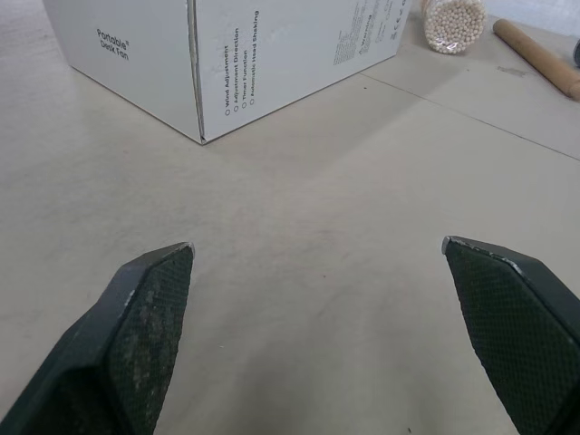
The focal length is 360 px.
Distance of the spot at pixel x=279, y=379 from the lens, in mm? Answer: Roughly 113 millimetres.
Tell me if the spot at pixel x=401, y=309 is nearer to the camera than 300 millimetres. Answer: Yes
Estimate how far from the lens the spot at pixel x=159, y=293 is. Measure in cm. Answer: It's 7.5 centimetres away.
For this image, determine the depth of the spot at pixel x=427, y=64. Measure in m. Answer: Close to 0.325 metres.
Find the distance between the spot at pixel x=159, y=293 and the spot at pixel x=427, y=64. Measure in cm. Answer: Just about 33.4 centimetres.
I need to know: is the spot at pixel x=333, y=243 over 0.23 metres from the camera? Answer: No
